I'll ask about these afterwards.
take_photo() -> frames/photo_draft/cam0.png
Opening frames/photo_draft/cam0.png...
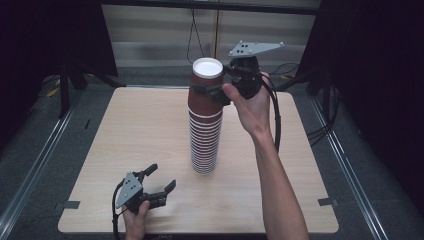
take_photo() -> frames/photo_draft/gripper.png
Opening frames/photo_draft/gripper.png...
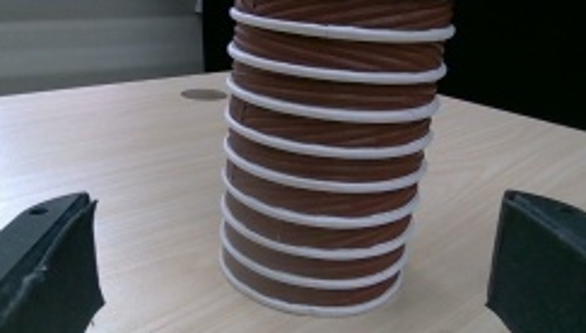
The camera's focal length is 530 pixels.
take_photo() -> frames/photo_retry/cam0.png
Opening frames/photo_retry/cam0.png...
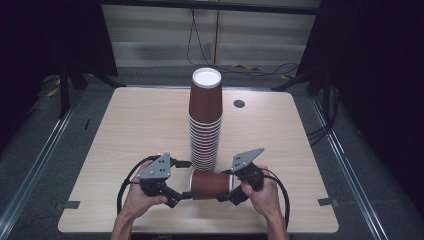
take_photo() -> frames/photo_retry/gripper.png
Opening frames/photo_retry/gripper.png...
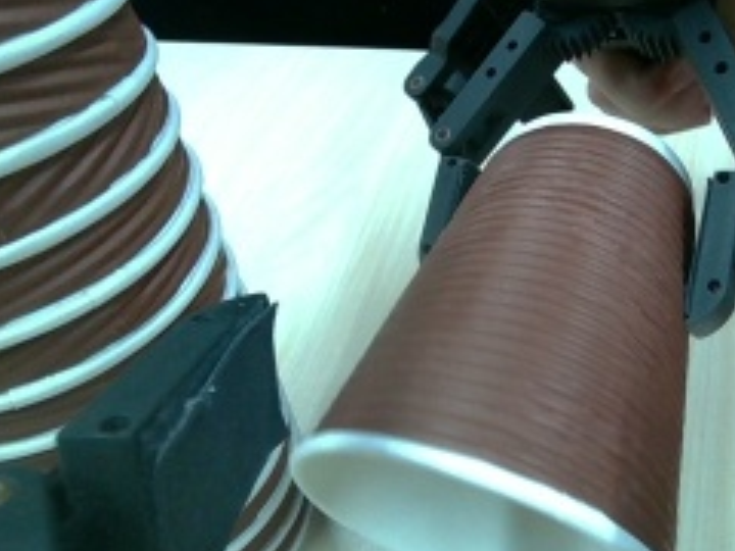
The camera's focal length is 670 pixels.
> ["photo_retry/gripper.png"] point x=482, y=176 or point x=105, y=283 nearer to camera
Looking at point x=482, y=176 and point x=105, y=283, what sits nearer the lens is point x=105, y=283.
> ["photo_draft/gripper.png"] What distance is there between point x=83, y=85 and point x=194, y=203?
Point x=83, y=85 and point x=194, y=203 are 148.8 centimeters apart.
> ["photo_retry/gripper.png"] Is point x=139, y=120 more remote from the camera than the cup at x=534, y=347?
yes
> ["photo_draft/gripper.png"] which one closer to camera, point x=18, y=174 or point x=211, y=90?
In the depth comparison of point x=18, y=174 and point x=211, y=90, the closer one is point x=18, y=174.
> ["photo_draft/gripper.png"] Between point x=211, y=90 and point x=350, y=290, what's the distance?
The distance of point x=211, y=90 from point x=350, y=290 is about 39.1 centimeters.
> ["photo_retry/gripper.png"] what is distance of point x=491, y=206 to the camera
The distance between the camera and point x=491, y=206 comes out to 16.1 centimeters.
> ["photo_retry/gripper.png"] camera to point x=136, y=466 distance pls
Seen from the camera, point x=136, y=466 lies at a depth of 6.7 centimeters.
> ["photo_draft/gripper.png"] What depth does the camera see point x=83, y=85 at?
The distance from the camera to point x=83, y=85 is 163.1 centimeters.
